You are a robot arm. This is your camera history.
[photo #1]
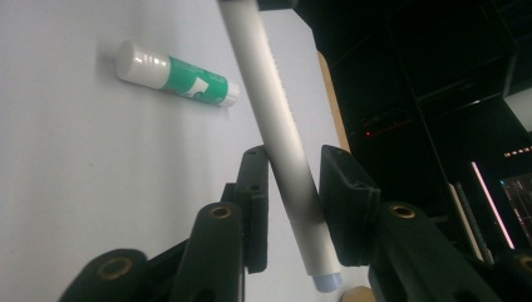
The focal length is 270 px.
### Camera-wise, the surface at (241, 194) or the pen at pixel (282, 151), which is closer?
the surface at (241, 194)

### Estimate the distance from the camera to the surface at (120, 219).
152 mm

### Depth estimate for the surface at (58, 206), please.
132 mm

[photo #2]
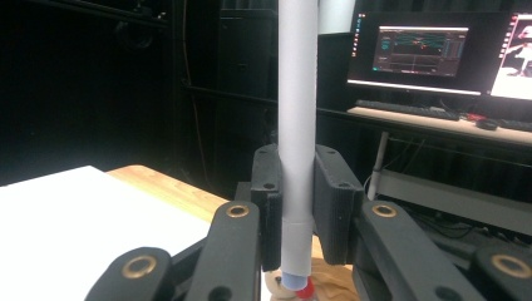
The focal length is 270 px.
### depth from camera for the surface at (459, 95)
1243 mm

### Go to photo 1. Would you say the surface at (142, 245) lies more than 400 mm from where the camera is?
no

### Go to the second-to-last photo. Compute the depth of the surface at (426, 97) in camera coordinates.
1809 mm

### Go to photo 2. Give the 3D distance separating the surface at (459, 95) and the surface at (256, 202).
1492 mm

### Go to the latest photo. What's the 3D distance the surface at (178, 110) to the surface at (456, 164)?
1608 mm

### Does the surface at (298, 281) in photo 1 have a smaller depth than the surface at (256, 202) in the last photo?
no

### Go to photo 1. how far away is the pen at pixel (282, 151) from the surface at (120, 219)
112 mm

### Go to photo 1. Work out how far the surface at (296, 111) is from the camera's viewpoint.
379 mm

